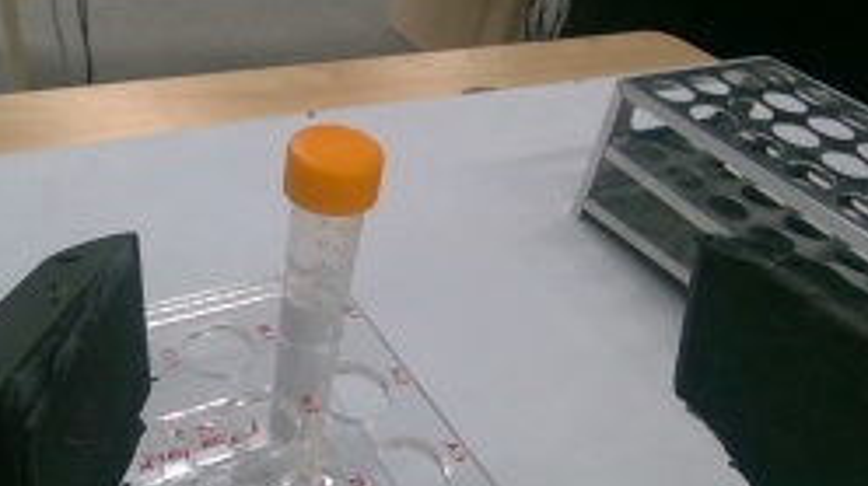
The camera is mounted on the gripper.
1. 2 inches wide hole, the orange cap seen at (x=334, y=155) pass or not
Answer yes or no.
Yes
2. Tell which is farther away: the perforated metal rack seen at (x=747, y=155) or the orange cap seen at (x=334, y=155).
The perforated metal rack
